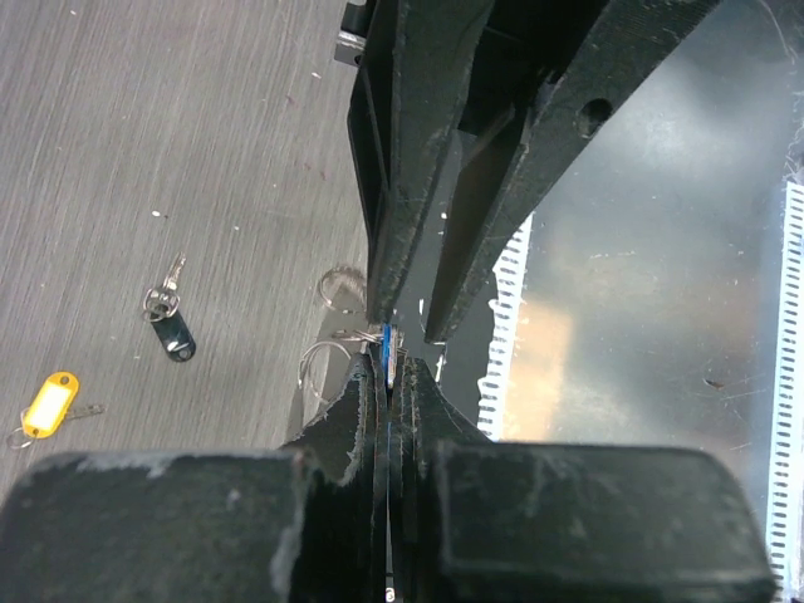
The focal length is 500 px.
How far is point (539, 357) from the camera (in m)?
0.473
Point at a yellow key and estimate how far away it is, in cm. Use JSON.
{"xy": [48, 408], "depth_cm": 35.0}
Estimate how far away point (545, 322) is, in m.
0.478
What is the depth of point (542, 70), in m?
0.121
